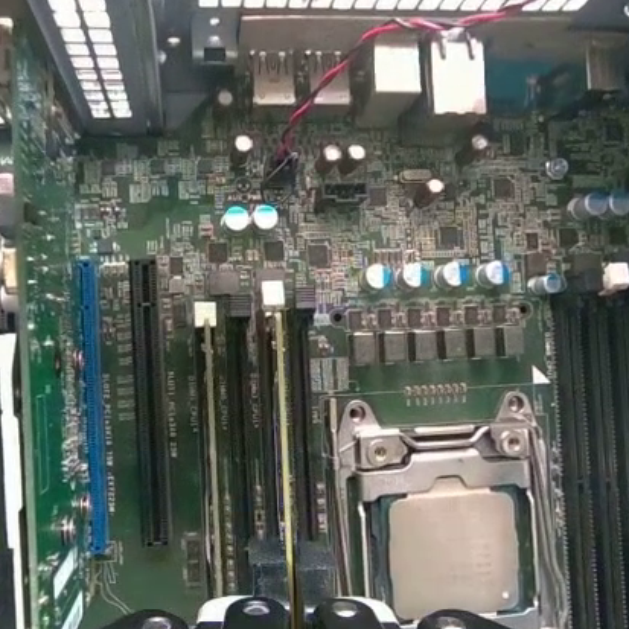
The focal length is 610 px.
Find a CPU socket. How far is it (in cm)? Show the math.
Pixel: (450, 527)
Opposite edges: (335, 523), (545, 513)
Apparent size = sqrt((545 - 335)^2 + (523 - 513)^2) = 210 px
Real size: about 7.3 cm
Depth = focal length * real size / apparent size = 610 * 7.3 / 210 = 21.2 cm
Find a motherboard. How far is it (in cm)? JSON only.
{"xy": [404, 207], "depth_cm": 20.7}
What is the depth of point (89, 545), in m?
0.179
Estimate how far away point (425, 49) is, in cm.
18.1
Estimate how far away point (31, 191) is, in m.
0.130
